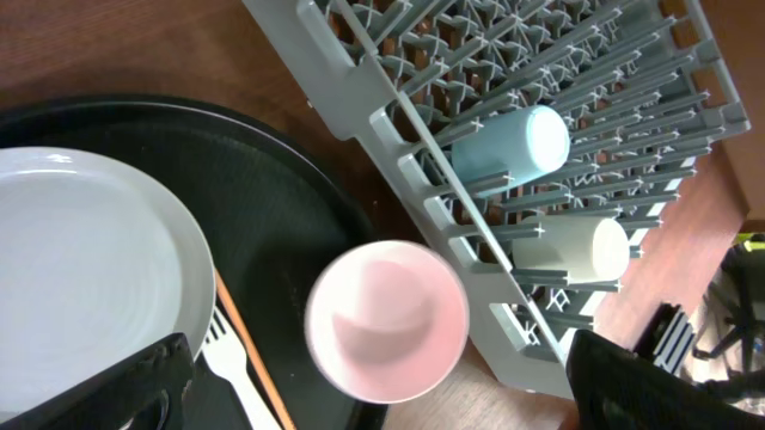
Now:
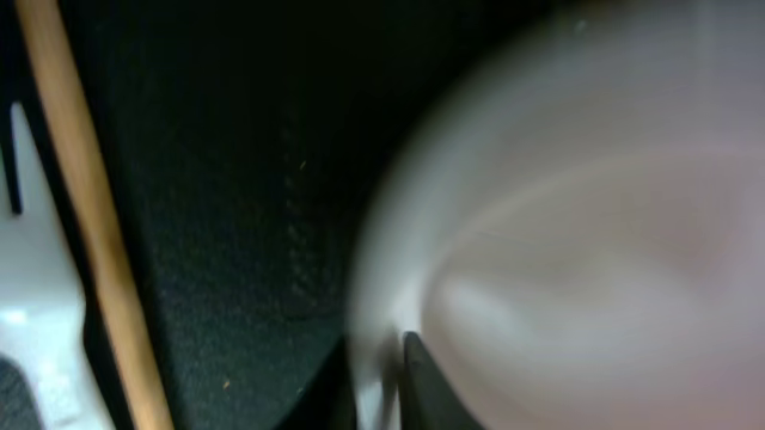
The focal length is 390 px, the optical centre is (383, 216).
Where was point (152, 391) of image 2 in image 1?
[272, 386]
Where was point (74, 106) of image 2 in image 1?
[228, 299]
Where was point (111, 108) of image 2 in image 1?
[237, 295]
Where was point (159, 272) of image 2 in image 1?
[263, 343]
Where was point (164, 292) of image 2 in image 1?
[266, 349]
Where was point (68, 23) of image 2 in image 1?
[221, 276]
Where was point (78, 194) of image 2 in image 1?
[236, 325]
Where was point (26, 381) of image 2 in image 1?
[235, 391]
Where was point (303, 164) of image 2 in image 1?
[298, 291]
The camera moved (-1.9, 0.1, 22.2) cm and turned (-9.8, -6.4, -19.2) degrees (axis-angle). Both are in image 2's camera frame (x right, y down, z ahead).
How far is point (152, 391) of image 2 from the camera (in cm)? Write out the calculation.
Match in image 1: (272, 386)
Lens distortion: small
Without the rotation = (272, 386) rotated by (9.8, 6.4, 19.2) degrees = (286, 274)
Shift in x = 286 - 152 = 134 px
Pixels from centre = 286 - 383 = -97 px
Depth = (focal length * move right - pixels from centre * move ahead) / shift = (390 * (-1.9) - (-97) * 22.2) / 134 = (-741 - (-2153.4)) / 134 = 1412.4 / 134 = 10.5 cm
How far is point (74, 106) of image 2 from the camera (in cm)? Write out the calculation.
Match in image 1: (228, 299)
Lens distortion: small
Without the rotation = (228, 299) rotated by (9.8, 6.4, 19.2) degrees = (270, 185)
Shift in x = 270 - 74 = 196 px
Pixels from centre = 270 - 383 = -113 px
Depth = (focal length * move right - pixels from centre * move ahead) / shift = (390 * (-1.9) - (-113) * 22.2) / 196 = (-741 - (-2508.6)) / 196 = 1767.6 / 196 = 9.0 cm
